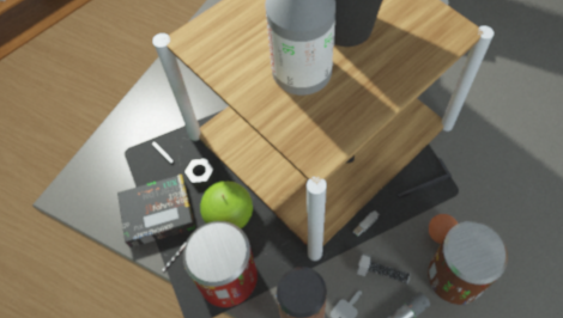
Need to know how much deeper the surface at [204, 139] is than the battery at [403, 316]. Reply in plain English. From the camera, the surface at [204, 139] is more distant than the battery at [403, 316] by 137 millimeters.
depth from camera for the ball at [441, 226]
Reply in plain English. The ball at [441, 226] appears at a camera distance of 723 millimeters.
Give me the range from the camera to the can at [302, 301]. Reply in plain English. The z-distance from the camera to the can at [302, 301] is 596 millimeters.
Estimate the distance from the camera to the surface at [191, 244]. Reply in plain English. Along the camera's viewing axis, the surface at [191, 244] is 654 millimeters out.
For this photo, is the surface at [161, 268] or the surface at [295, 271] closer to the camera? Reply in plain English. Of the surface at [161, 268] and the surface at [295, 271], the camera is closer to the surface at [295, 271].
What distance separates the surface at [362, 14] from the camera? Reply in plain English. The depth of the surface at [362, 14] is 573 millimeters.
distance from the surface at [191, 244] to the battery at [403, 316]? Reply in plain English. The distance separating the surface at [191, 244] and the battery at [403, 316] is roughly 270 millimeters.
